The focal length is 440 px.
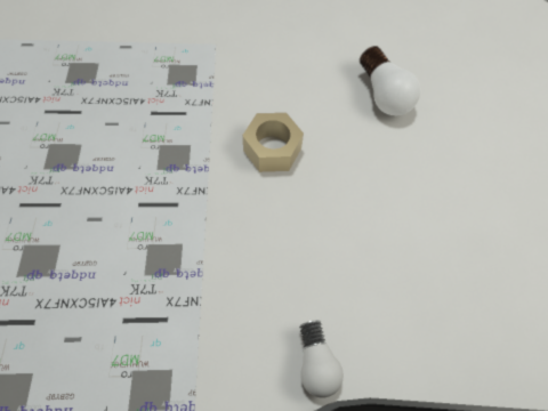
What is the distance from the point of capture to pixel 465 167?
279mm

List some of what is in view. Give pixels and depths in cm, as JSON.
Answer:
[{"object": "bulb", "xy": [319, 362], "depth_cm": 20.6}, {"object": "nut", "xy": [272, 129], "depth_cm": 27.8}]

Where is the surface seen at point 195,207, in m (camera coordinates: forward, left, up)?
(0.261, 0.046, -0.001)

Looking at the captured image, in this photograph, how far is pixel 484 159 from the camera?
282 mm

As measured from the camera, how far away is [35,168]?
0.883 feet

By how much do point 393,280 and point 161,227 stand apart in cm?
13.4

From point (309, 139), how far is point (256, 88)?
0.054 meters

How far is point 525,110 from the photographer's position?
0.988 ft

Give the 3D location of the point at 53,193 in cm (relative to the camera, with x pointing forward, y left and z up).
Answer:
(26.2, 12.9, 0.7)

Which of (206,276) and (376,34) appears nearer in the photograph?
(206,276)

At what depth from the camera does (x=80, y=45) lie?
1.030 feet

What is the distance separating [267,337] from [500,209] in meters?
0.161

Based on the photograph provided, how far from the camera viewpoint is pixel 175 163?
0.897 feet

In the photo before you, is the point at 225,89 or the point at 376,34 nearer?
the point at 225,89

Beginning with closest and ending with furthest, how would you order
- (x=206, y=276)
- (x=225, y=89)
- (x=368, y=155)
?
(x=206, y=276) < (x=368, y=155) < (x=225, y=89)

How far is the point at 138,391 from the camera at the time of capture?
0.216 m

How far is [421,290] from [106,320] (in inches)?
6.64

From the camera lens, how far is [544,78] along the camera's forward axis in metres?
0.315
